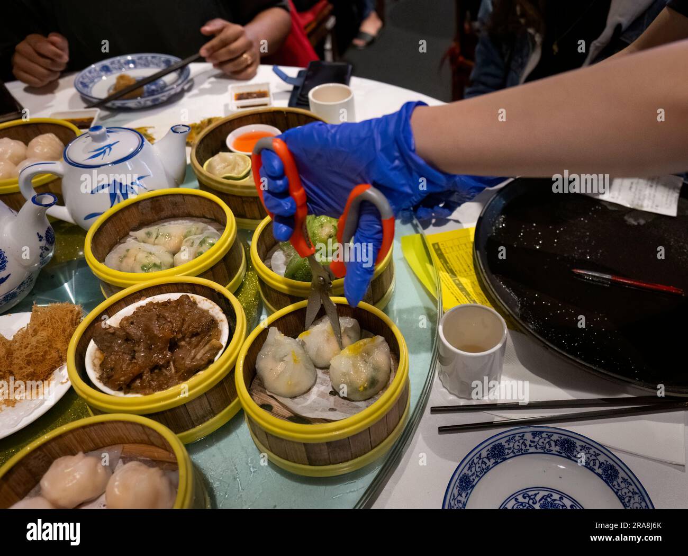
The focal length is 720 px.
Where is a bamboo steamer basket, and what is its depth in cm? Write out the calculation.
Pixel: (179, 399)
Endpoints: (71, 341), (233, 383)
Size in the image = √((233 − 71)² + (383 − 341)²) = 167 px
Real size ≈ 14.8 cm
Distance from the camera = focal length × real size ÷ size in the image = 720 × 14.8 ÷ 167 = 63.8 cm
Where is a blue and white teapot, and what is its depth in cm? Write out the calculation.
Pixel: (110, 170)
Endpoints: (23, 195), (184, 148)
Size in the image = √((184 − 23)² + (195 − 148)²) = 168 px
Real size ≈ 18.3 cm
Distance from the camera = focal length × real size ÷ size in the image = 720 × 18.3 ÷ 168 = 78.4 cm
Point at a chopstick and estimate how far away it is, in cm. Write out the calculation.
Pixel: (558, 404)
Endpoints: (430, 410), (686, 400)
Size in the image = √((686 − 430)² + (410 − 400)²) = 256 px
Real size ≈ 23.2 cm
Distance from the camera = focal length × real size ÷ size in the image = 720 × 23.2 ÷ 256 = 65.2 cm
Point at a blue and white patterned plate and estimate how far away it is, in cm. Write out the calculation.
Pixel: (543, 474)
Endpoints: (454, 472), (639, 480)
Size in the image = √((639 − 454)² + (480 − 472)²) = 185 px
Real size ≈ 15.6 cm
Distance from the camera = focal length × real size ÷ size in the image = 720 × 15.6 ÷ 185 = 60.7 cm
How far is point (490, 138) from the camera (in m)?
0.574
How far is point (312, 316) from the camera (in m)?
0.678
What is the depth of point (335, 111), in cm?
95.1
